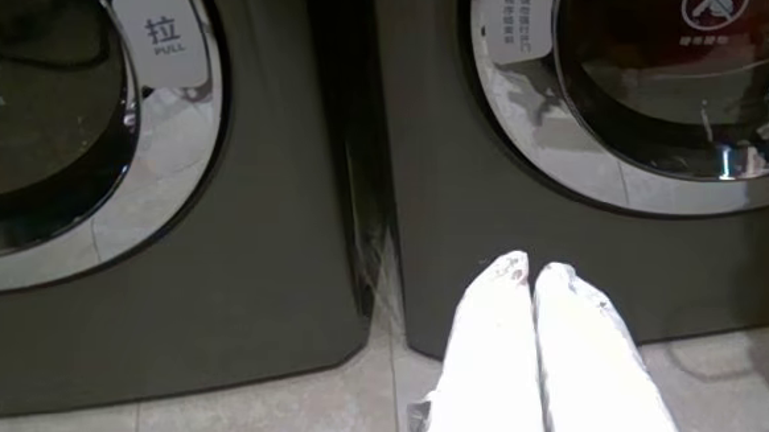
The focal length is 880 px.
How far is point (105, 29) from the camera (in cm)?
64.2
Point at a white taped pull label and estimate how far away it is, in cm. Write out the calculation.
Position in the image: (149, 4)
Edges: (128, 47), (197, 22)
Size in the image = √((197 - 128)² + (47 - 22)²) = 73 px
Physical size ≈ 5.5 cm
Depth = focal length × physical size / size in the image = 880 × 5.5 / 73 = 66.3 cm
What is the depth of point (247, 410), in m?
1.130
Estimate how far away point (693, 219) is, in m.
0.919
